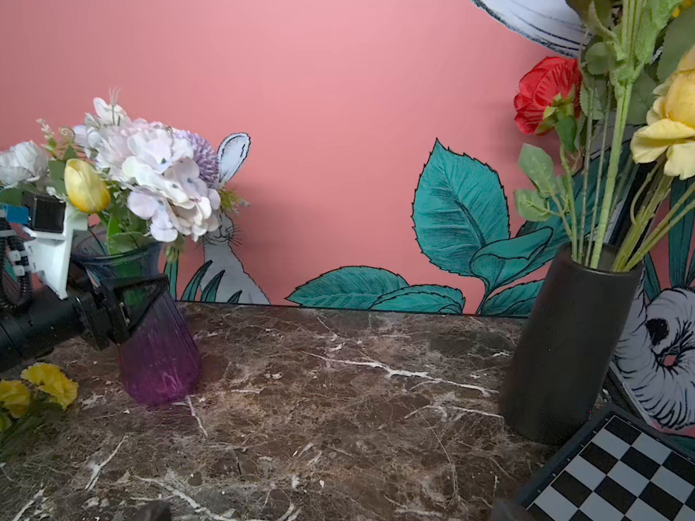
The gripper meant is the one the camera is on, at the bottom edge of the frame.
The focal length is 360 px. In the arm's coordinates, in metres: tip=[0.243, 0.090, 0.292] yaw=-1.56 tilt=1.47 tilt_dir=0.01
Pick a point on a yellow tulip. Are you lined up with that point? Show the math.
Yellow tulip: at (84, 184)
Going straight down, the gripper lands: below the image
Error right in the image ≈ -0.201 m
Error up in the image ≈ 0.250 m
Image right, in the arm's axes = (cos(yaw), sin(yaw)) = (cos(-1.56), sin(-1.56)) = (0.011, -1.000)
Image up, in the arm's axes = (-sin(yaw), cos(yaw)) = (1.000, 0.011)
Move = error right × image right + error up × image up = -0.201 × (0.011, -1.000) + 0.250 × (1.000, 0.011) = (0.248, 0.204) m
Goal = tip + move = (0.243, 0.090) + (0.248, 0.204) = (0.491, 0.294) m
Length of the move = √(0.248² + 0.204²) = 0.321 m
Lined up (within 0.02 m)? 0.321 ≥ 0.02, so no
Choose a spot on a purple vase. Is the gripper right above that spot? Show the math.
Purple vase: at (160, 361)
Going straight down, the gripper lands: below the image
Error right in the image ≈ -0.225 m
Error up in the image ≈ 0.306 m
Image right, in the arm's axes = (cos(yaw), sin(yaw)) = (cos(-1.56), sin(-1.56)) = (0.011, -1.000)
Image up, in the arm's axes = (-sin(yaw), cos(yaw)) = (1.000, 0.011)
Move = error right × image right + error up × image up = -0.225 × (0.011, -1.000) + 0.306 × (1.000, 0.011) = (0.304, 0.228) m
Goal = tip + move = (0.243, 0.090) + (0.304, 0.228) = (0.547, 0.318) m
Length of the move = √(0.304² + 0.228²) = 0.380 m
Lined up (within 0.02 m)? 0.380 ≥ 0.02, so no
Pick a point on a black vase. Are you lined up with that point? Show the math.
Black vase: at (573, 329)
Going straight down, the gripper lands: below the image
Error right in the image ≈ 0.240 m
Error up in the image ≈ 0.247 m
Image right, in the arm's axes = (cos(yaw), sin(yaw)) = (cos(-1.56), sin(-1.56)) = (0.011, -1.000)
Image up, in the arm's axes = (-sin(yaw), cos(yaw)) = (1.000, 0.011)
Move = error right × image right + error up × image up = 0.240 × (0.011, -1.000) + 0.247 × (1.000, 0.011) = (0.250, -0.237) m
Goal = tip + move = (0.243, 0.090) + (0.250, -0.237) = (0.493, -0.147) m
Length of the move = √(0.250² + (-0.237)²) = 0.344 m
Lined up (within 0.02 m)? 0.344 ≥ 0.02, so no
